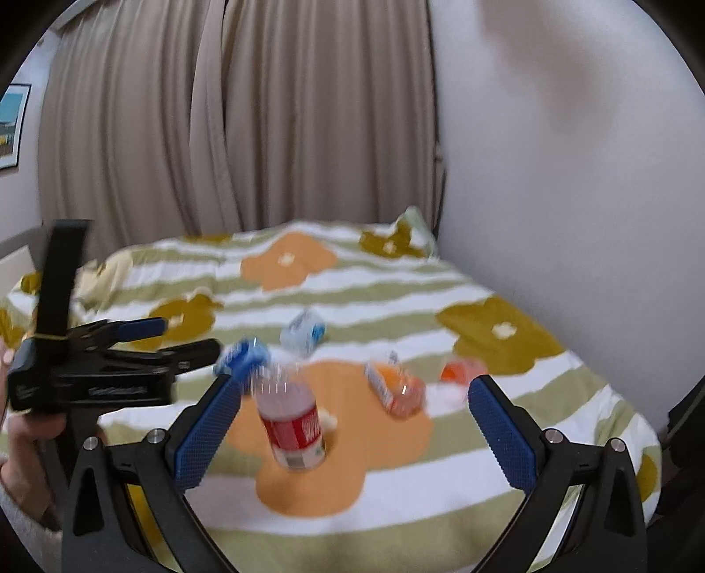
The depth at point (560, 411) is 0.31 m.
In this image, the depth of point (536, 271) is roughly 0.68 m.
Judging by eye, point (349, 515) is 0.22 m from the camera.
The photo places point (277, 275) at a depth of 0.75 m.
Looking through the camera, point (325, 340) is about 0.53 m away.
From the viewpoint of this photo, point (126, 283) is 0.67 m away.
